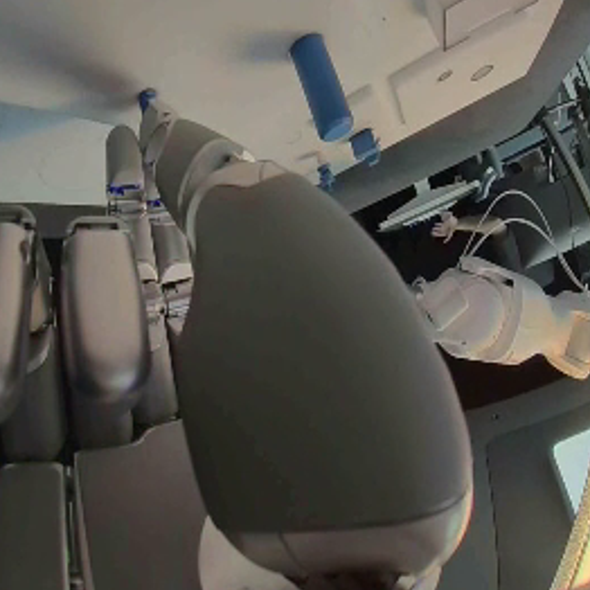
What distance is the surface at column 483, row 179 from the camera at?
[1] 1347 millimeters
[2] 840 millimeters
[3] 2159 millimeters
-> [1] 1347 millimeters
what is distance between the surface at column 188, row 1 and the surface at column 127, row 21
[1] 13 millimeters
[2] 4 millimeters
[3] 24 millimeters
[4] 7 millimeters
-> [3] 24 millimeters
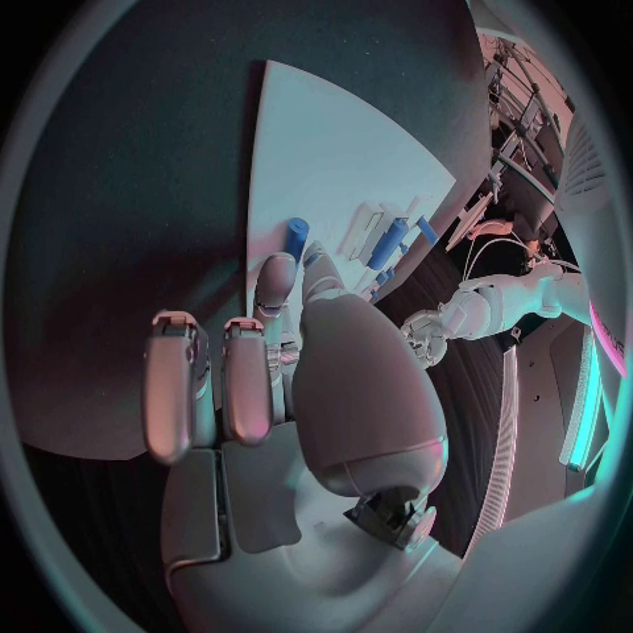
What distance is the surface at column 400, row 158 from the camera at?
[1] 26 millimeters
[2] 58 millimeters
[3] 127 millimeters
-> [3] 127 millimeters
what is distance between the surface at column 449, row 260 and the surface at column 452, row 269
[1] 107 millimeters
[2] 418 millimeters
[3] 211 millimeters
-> [1] 107 millimeters
